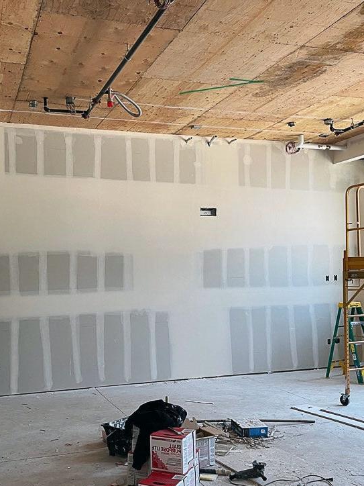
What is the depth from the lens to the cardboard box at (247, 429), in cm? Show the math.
Edges: (231, 428), (269, 429)
Physical size parallel to the image plane ≈ 33.0 cm
Apparent size = √((269 - 231)² + (429 - 428)²) = 38 px
Focal length ≈ 520 px
Depth = focal length · physical size / apparent size = 520 · 33.0 / 38 = 451.6 cm
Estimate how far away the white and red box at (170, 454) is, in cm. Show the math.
Edges: (175, 428), (175, 474)
Physical size parallel to the image plane ≈ 28.0 cm
Apparent size = 474 - 428 = 46 px
Depth = focal length · physical size / apparent size = 520 · 28.0 / 46 = 316.5 cm
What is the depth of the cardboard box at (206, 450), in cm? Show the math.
Edges: (206, 434), (205, 467)
Physical size parallel to the image plane ≈ 24.8 cm
Apparent size = √((206 - 205)² + (467 - 434)²) = 33 px
Depth = focal length · physical size / apparent size = 520 · 24.8 / 33 = 390.8 cm
